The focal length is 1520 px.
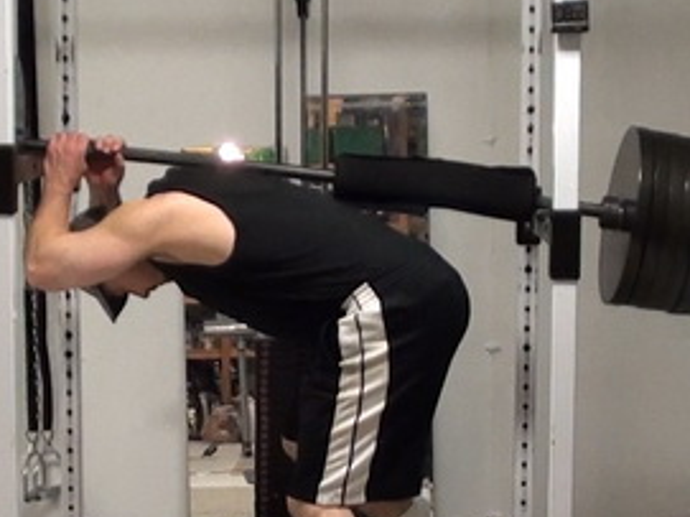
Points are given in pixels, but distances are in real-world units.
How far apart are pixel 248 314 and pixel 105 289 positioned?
347mm

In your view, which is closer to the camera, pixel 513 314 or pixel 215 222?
pixel 215 222

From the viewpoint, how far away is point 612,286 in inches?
127

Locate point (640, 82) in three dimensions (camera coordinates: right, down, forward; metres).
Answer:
(0.83, -0.49, 4.31)

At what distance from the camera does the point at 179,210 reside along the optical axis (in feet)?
9.91

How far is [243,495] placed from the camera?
166 inches

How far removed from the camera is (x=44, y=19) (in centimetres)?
424

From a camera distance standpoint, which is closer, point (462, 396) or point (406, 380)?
point (406, 380)

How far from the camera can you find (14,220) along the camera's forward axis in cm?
297

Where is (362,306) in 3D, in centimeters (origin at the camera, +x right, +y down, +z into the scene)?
(4, 10, 306)

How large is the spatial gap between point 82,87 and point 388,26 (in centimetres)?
87

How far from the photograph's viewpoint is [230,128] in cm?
427

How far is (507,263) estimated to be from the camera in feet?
14.1

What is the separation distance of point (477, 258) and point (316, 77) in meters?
0.68

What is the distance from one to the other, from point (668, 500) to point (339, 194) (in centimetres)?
181

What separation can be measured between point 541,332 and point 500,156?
62 cm

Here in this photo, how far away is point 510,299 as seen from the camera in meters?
4.31

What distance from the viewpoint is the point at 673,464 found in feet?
14.4

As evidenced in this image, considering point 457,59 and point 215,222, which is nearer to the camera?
point 215,222

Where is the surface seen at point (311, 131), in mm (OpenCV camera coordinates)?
(-92, -354, 4236)

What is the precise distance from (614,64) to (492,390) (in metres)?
0.98
